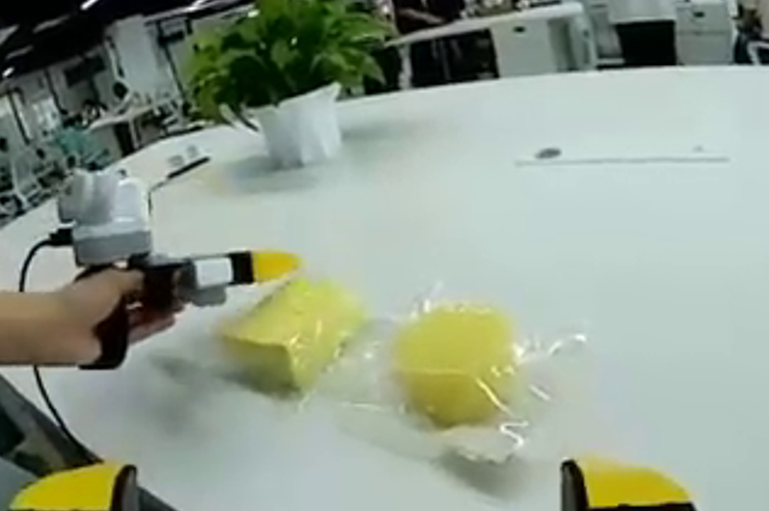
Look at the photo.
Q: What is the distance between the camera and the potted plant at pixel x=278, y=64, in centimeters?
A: 80.9 cm
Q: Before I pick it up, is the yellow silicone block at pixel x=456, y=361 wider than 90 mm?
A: nope
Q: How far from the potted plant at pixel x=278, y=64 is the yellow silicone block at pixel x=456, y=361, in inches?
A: 25.9 in
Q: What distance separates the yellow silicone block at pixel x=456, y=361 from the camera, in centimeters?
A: 29.1 cm
